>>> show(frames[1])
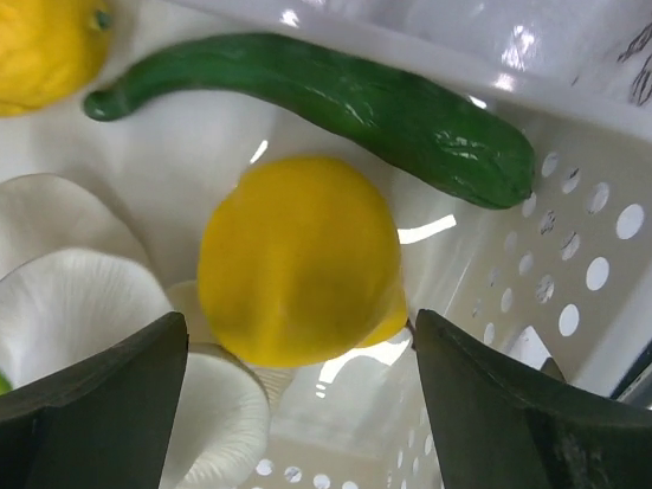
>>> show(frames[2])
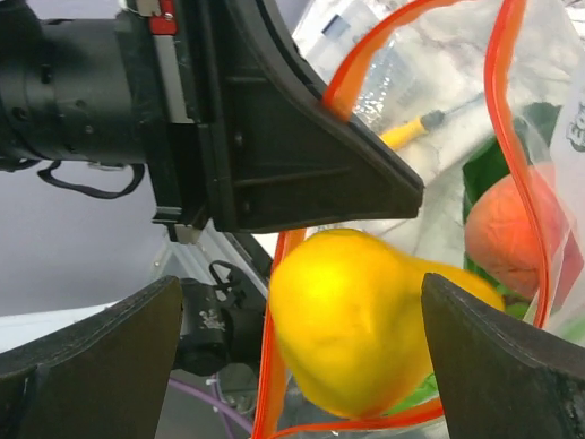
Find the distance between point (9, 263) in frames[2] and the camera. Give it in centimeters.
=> Roughly 63.3cm.
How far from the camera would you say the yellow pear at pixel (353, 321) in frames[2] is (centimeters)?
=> Roughly 14.6cm.
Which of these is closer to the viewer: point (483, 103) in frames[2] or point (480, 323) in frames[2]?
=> Point (480, 323) in frames[2].
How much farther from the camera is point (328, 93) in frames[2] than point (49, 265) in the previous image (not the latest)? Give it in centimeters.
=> 2.7cm.
